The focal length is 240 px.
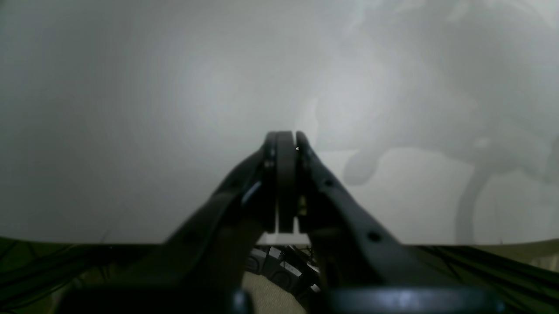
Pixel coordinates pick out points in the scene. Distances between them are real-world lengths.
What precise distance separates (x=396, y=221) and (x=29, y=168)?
0.241m

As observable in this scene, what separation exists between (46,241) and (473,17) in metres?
0.326

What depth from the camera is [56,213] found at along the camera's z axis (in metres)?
0.150

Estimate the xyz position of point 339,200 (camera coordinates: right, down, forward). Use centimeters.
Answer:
(1.8, 1.3, 7.5)

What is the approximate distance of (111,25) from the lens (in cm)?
16.1

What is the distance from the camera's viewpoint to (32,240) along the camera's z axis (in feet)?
0.485

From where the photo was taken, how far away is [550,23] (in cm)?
16.9

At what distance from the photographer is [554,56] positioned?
167mm

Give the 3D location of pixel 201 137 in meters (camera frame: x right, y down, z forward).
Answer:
(-0.054, -0.014, 0.155)

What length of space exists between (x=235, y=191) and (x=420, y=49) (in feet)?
0.538

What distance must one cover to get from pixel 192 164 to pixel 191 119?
0.029 m

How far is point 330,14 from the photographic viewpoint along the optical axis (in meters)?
0.164

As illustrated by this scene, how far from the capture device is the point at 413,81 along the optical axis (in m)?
0.161

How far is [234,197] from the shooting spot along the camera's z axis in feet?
0.253

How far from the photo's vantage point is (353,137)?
15.6cm

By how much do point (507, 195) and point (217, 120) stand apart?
19.9 cm

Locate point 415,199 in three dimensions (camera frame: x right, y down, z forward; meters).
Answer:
(0.085, 0.026, 0.153)

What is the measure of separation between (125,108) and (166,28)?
0.062m
